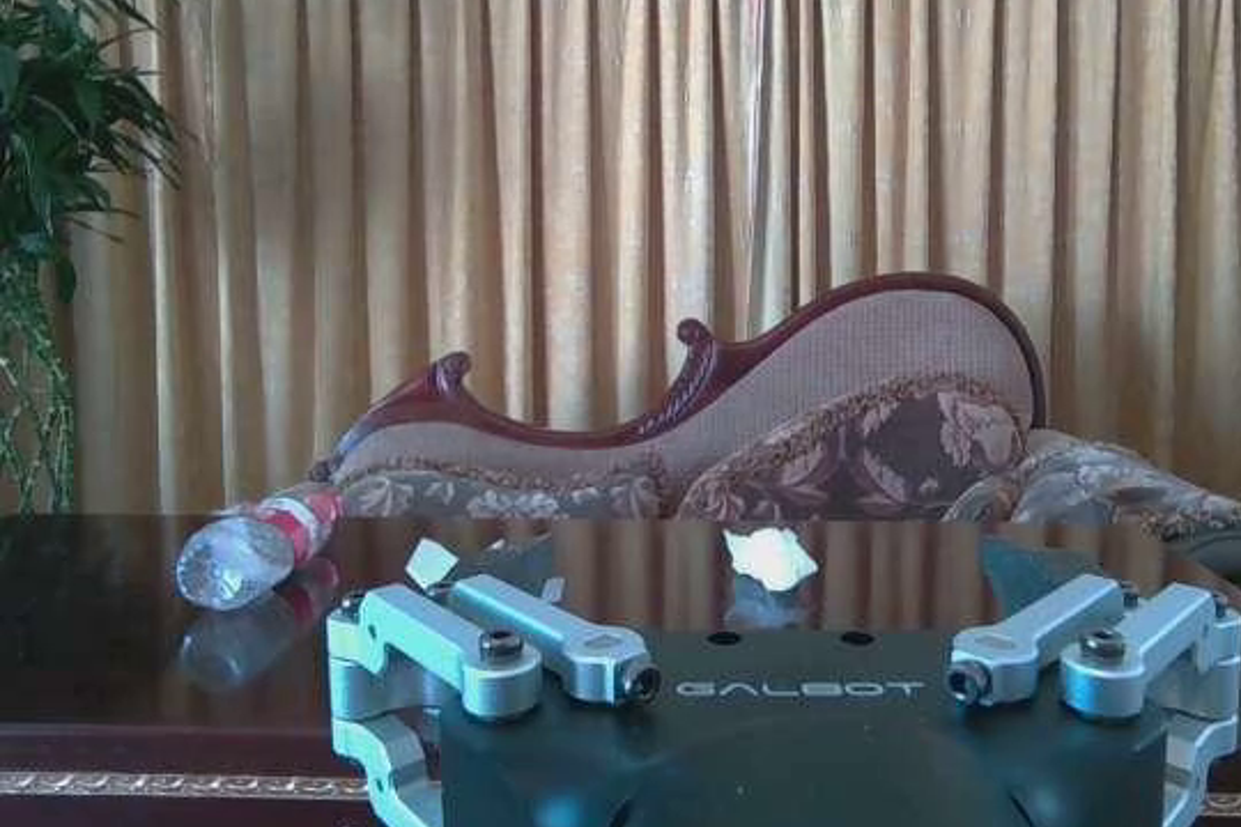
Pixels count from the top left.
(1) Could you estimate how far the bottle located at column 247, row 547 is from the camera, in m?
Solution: roughly 0.671 m
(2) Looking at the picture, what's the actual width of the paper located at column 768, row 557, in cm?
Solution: roughly 6.9 cm
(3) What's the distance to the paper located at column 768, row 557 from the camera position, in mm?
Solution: roughly 719 mm
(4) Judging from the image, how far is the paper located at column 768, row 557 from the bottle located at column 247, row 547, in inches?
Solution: roughly 15.7 in
